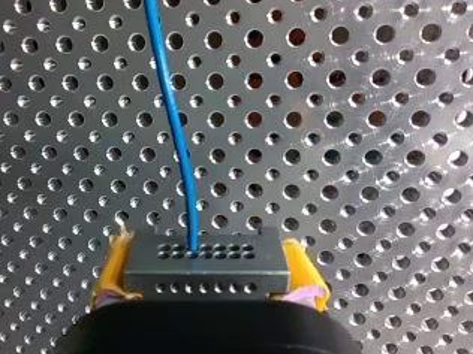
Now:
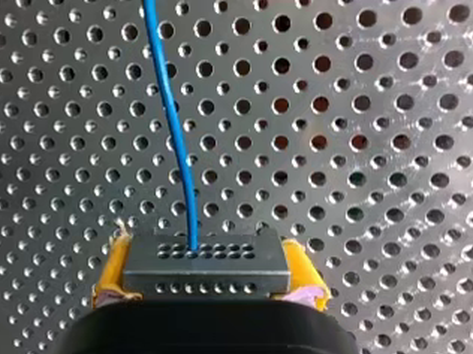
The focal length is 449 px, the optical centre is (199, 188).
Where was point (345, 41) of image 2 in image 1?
out of view
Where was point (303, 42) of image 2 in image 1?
out of view
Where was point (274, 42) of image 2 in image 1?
out of view
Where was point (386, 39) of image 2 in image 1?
out of view
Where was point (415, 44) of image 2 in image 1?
out of view
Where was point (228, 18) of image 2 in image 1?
out of view
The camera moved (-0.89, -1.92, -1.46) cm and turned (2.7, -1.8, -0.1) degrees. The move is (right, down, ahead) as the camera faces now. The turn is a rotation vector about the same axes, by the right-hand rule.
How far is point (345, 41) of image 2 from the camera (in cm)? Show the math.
Match in image 1: out of view, so can't triangulate
Estimated depth ≈ 22.4 cm
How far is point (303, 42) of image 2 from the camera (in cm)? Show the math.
Match in image 1: out of view, so can't triangulate
Estimated depth ≈ 23.0 cm
